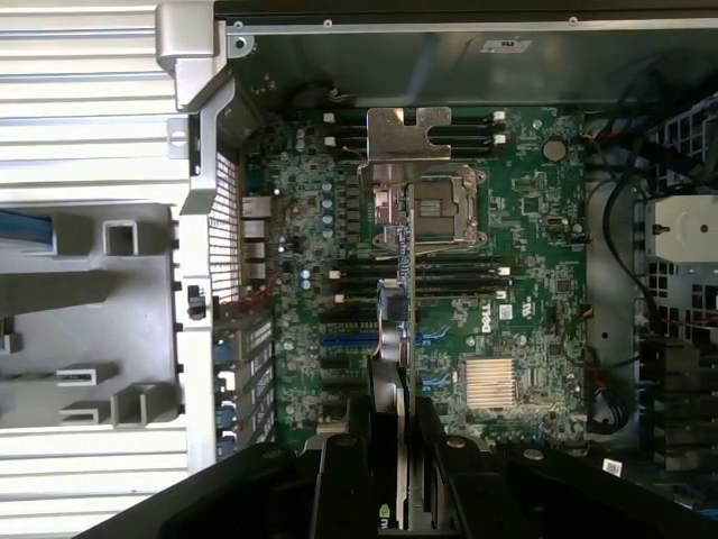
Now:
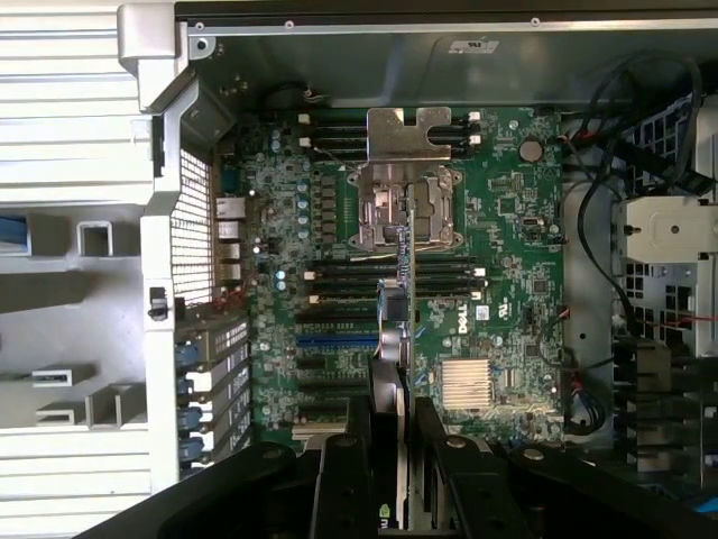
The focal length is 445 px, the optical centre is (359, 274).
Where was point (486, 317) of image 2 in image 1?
[509, 316]
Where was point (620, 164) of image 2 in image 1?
[643, 163]
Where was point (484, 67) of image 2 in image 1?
[508, 67]
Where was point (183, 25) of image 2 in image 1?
[221, 23]
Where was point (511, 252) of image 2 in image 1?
[534, 251]
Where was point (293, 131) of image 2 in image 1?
[317, 131]
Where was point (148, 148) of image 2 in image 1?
[185, 147]
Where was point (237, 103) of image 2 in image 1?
[264, 103]
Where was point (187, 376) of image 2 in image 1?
[220, 375]
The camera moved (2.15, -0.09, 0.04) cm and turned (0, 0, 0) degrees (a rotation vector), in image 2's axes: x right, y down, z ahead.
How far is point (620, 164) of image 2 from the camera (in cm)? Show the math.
In image 1: (643, 163)
Lens distortion: small
With the camera's turn undone = (643, 163) rotated by (0, 0, 0) degrees = (643, 163)
Disparity in x = 643 - 620 = 23 px
Pixels from centre = 643 - 359 = 284 px
Depth = (focal length · move right - pixels from centre · move ahead) / disparity = (445 · 2.15 - 284 · 0.04) / 23 = (956.75 - 11.36) / 23 = 945.39 / 23 = 41.1 cm
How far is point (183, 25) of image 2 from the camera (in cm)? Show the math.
In image 1: (221, 23)
Lens distortion: small
With the camera's turn undone = (221, 23) rotated by (0, 0, 0) degrees = (221, 23)
Disparity in x = 221 - 183 = 38 px
Pixels from centre = 221 - 359 = -138 px
Depth = (focal length · move right - pixels from centre · move ahead) / disparity = (445 · 2.15 - (-138) · 0.04) / 38 = (956.75 - (-5.52)) / 38 = 962.27 / 38 = 25.3 cm
